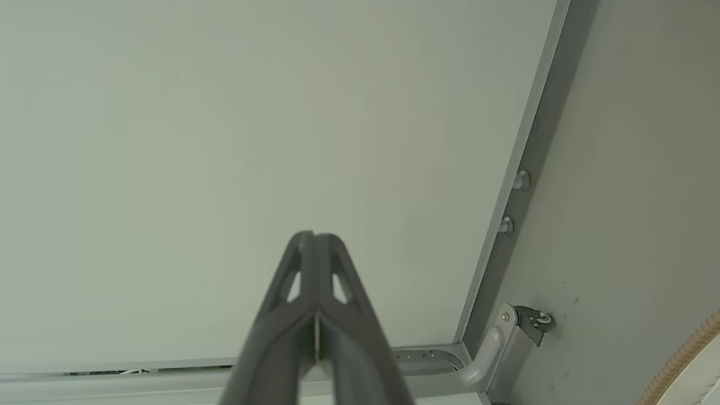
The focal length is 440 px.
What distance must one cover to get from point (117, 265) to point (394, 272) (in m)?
0.521

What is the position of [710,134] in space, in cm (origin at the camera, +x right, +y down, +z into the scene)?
(39.4, -7.7, 54.1)

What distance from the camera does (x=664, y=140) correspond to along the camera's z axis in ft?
1.966

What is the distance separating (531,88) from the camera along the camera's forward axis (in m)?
0.733

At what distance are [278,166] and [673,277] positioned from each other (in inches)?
21.90

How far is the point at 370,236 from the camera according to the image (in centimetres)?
82.6

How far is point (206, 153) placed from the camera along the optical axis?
677mm

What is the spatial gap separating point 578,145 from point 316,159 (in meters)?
0.419

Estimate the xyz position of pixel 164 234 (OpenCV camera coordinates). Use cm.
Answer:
(-33.7, 5.6, 72.6)

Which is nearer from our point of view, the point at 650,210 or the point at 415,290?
the point at 650,210

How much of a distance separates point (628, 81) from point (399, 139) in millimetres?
322

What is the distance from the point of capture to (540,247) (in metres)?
0.849

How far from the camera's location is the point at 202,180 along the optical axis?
2.285 ft

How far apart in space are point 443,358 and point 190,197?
66.3cm

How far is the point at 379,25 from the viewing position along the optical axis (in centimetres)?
63.5

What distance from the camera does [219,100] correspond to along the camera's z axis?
0.640 metres

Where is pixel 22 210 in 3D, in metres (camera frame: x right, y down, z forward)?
(-0.536, 0.013, 0.633)

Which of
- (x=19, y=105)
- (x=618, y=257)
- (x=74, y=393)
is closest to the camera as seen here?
(x=19, y=105)

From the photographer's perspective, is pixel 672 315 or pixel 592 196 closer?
pixel 672 315

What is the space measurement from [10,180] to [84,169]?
0.114 m

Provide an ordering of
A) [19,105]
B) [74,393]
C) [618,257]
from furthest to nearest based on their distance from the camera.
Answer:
1. [74,393]
2. [618,257]
3. [19,105]

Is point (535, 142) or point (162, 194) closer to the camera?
point (162, 194)

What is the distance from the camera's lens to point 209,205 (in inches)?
28.46
